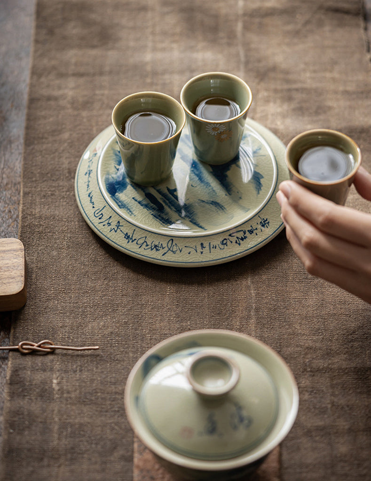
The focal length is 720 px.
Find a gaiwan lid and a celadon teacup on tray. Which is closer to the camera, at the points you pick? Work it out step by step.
Gaiwan lid: at (209, 403), depth ~ 45.0 cm
Celadon teacup on tray: at (216, 115), depth ~ 59.6 cm
Compare the depths: 45.0 < 59.6
Answer: gaiwan lid
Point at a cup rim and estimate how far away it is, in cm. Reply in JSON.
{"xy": [153, 95], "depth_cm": 59.6}
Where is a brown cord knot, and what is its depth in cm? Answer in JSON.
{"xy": [36, 347], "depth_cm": 53.9}
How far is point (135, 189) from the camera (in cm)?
60.3
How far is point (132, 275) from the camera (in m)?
0.573
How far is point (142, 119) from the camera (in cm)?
59.7
